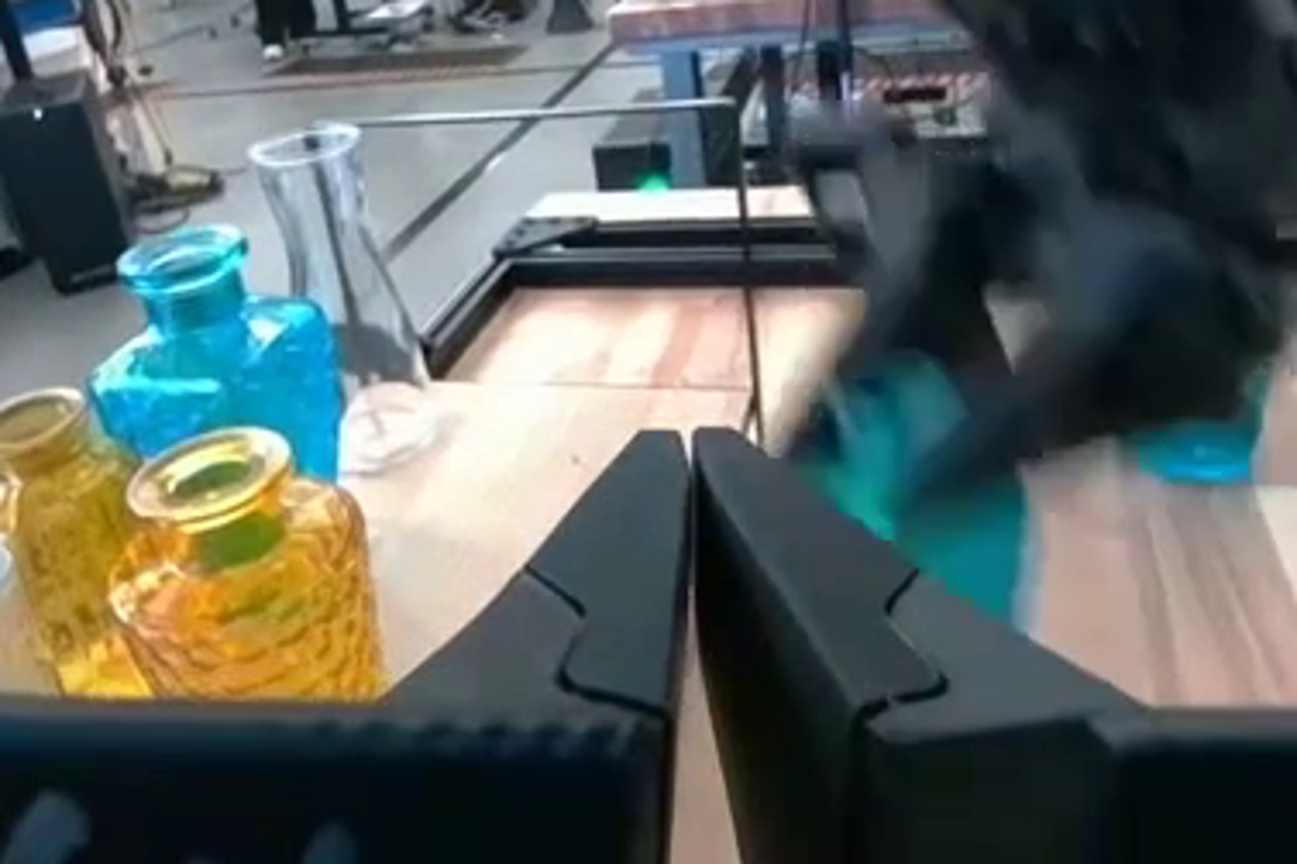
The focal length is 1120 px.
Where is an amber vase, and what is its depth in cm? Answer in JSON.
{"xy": [239, 576], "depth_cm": 30.3}
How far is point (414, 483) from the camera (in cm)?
47.5
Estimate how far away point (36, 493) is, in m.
0.322
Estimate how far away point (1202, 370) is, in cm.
22.7
